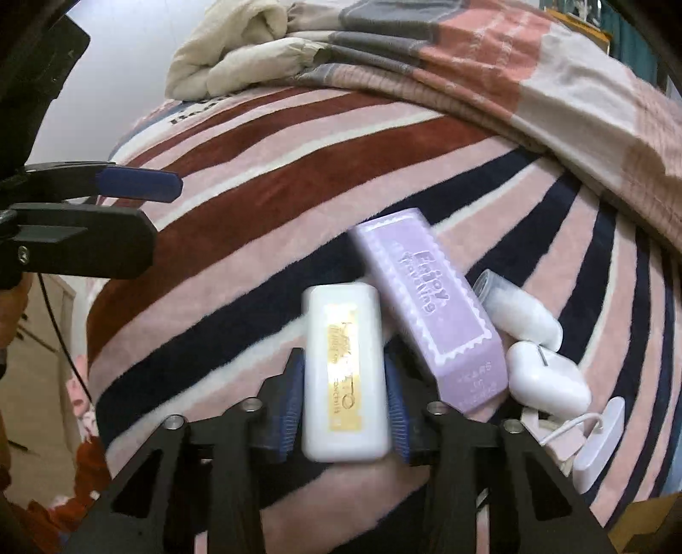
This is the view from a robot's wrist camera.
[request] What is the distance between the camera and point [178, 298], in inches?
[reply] 5.6 inches
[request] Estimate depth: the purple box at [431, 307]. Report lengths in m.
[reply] 0.106 meters
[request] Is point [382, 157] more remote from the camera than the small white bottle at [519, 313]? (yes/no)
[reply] yes
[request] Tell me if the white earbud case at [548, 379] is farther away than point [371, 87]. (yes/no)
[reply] no
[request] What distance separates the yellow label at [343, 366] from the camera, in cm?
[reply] 10.5 centimeters
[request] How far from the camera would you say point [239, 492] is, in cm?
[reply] 4.5 centimeters
